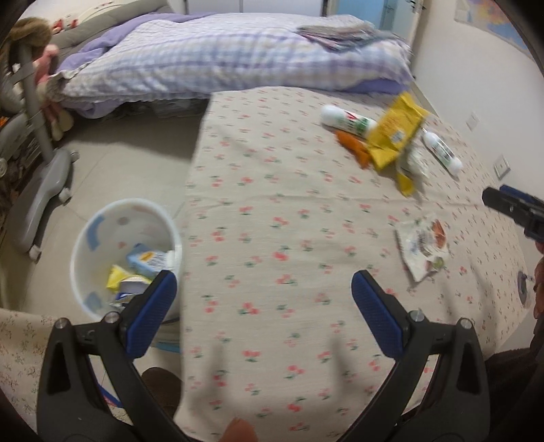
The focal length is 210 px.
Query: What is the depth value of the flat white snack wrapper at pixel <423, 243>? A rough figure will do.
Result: It's roughly 20 centimetres from the lens.
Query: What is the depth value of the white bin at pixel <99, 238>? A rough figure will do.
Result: It's roughly 26 centimetres from the lens.
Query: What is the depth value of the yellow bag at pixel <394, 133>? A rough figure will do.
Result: It's roughly 25 centimetres from the lens.
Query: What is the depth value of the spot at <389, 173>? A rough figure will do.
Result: It's roughly 28 centimetres from the lens.
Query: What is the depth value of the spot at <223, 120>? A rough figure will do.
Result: It's roughly 35 centimetres from the lens.
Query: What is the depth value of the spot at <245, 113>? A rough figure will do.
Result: It's roughly 35 centimetres from the lens.
